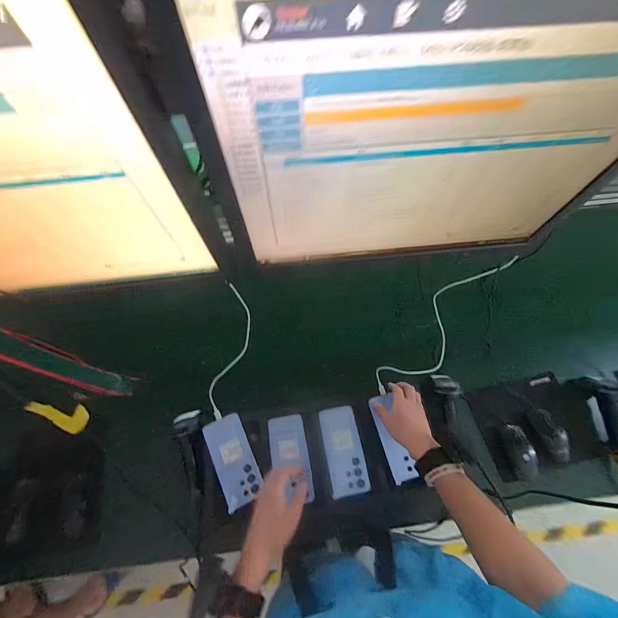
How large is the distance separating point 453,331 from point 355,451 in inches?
14.27

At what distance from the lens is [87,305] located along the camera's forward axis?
65.6 centimetres

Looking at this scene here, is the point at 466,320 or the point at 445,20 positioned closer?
the point at 445,20

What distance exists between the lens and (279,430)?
2.158 ft

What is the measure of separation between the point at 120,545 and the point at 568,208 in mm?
970

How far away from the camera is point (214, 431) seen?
24.86 inches

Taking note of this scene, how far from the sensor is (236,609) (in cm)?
37.5

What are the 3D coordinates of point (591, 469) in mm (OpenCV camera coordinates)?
(638, 363, 685)

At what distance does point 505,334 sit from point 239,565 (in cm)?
72.5

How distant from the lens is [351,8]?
156 millimetres

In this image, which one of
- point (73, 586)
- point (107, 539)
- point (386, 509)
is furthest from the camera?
point (73, 586)

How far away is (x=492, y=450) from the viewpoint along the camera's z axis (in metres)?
0.681

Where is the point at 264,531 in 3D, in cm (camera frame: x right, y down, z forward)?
(-6.4, 31.8, 43.3)

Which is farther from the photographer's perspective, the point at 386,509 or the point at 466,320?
the point at 466,320

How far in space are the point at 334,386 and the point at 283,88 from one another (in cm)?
59.7

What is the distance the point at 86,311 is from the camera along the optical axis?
0.654 metres

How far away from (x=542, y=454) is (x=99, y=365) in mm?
1032

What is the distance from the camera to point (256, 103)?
0.195 meters

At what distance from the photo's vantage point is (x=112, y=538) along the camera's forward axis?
66.1 cm

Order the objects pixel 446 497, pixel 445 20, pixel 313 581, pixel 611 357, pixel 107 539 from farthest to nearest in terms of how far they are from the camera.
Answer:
1. pixel 611 357
2. pixel 107 539
3. pixel 313 581
4. pixel 446 497
5. pixel 445 20

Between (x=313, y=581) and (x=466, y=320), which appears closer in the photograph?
(x=313, y=581)

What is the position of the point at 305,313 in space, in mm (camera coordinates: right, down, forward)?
(-9, 11, 714)

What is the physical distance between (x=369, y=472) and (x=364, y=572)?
171 millimetres
